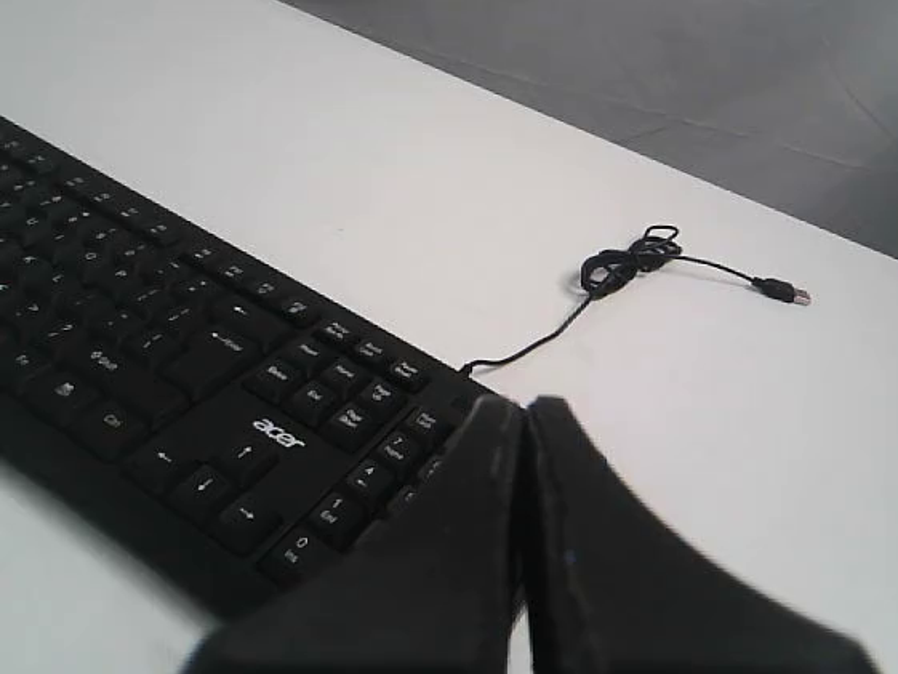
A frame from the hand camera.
(1) What left-right shift would put the TCP in line with the keyboard seen at (178, 370) (inches)? Positive means right.
Solution: -5.2
(2) How deep is the keyboard seen at (178, 370) relative to the fingertips, in the gripper's pointing direction (inches)?
Solution: 7.3
